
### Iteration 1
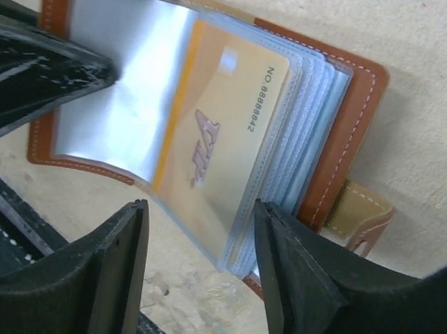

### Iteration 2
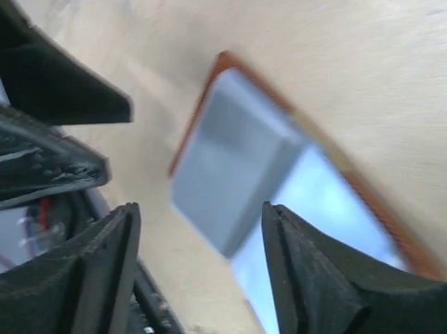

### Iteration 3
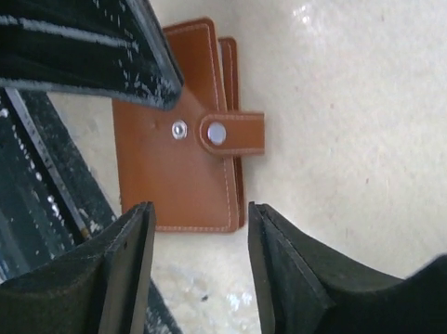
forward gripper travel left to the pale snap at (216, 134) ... 4.3 cm
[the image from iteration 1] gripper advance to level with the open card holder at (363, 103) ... 1.1 cm
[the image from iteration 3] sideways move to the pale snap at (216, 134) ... 0.6 cm to the right
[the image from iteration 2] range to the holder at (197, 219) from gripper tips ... 10.2 cm
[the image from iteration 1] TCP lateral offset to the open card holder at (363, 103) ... 5.3 cm to the right
